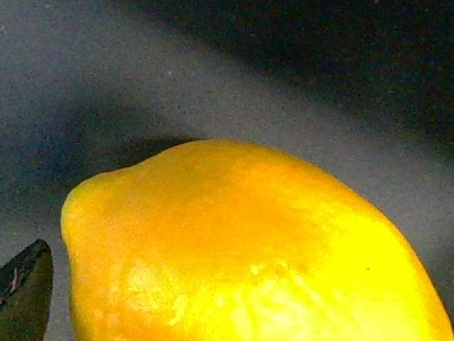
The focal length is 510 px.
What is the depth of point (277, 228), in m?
0.08
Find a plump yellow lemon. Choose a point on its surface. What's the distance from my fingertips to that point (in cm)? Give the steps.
Where the fingertips would meet: at (260, 262), depth ≈ 10.0 cm
Plump yellow lemon: at (259, 283), depth ≈ 7.6 cm
Ahead = object depth − fingertip depth = 7.6 − 10.0 = -2.4 cm
Right of the fingertips ≈ -0.2 cm
Down from the fingertips ≈ -0.2 cm
Distance = √(ahead² + right² + down²) = √((-2.4)² + (-0.2)² + (-0.2)²) = 2.4 cm
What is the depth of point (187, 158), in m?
0.09
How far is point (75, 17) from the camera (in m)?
0.12
